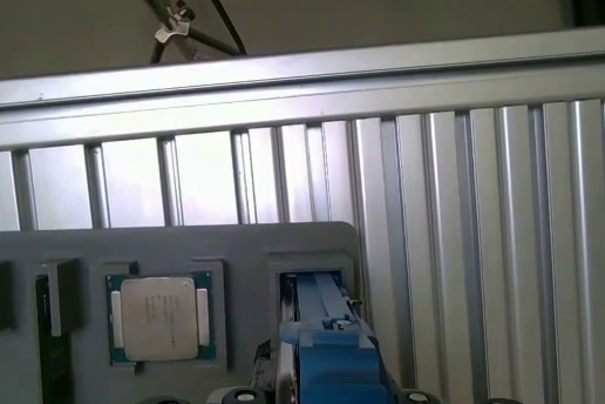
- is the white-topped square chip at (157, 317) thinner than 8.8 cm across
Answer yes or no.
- Yes
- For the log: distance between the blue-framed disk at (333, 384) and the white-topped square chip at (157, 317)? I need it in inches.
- Around 5.6 in, point to point.
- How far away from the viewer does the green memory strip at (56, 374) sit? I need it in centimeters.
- The green memory strip at (56, 374) sits about 23.1 cm away.
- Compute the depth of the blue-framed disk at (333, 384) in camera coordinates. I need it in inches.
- 4.3 in.
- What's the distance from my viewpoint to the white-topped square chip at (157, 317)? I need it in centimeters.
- 23.0 cm or so.
